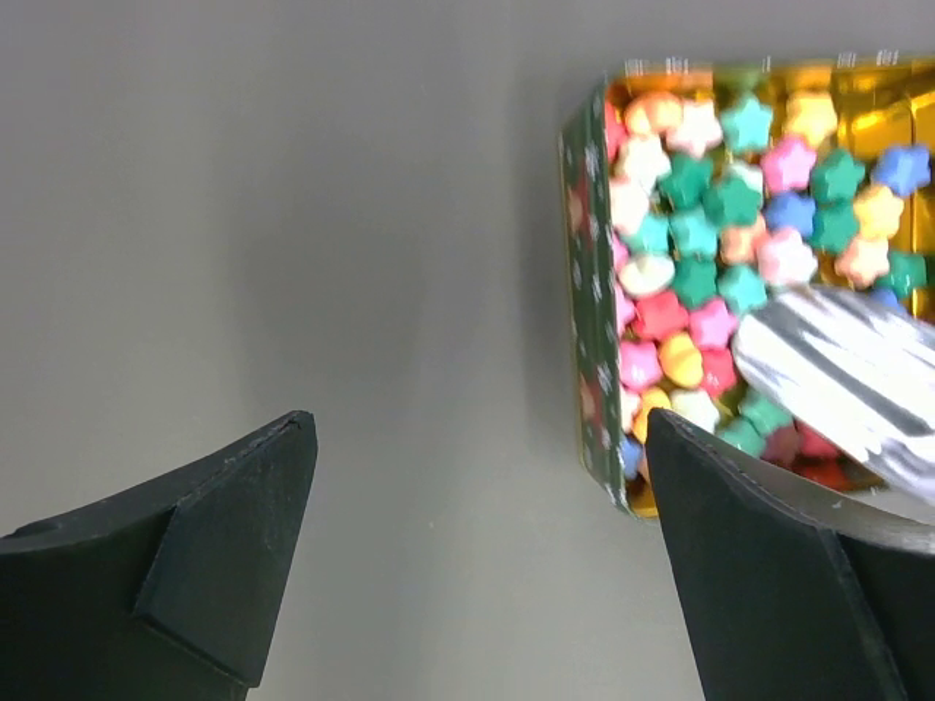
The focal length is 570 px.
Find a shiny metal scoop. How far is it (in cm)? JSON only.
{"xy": [849, 364], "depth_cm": 24.1}
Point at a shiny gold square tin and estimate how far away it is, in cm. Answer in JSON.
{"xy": [881, 91], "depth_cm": 25.3}
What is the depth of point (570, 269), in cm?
25.6
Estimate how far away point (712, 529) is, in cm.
10.6
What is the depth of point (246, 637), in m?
0.107
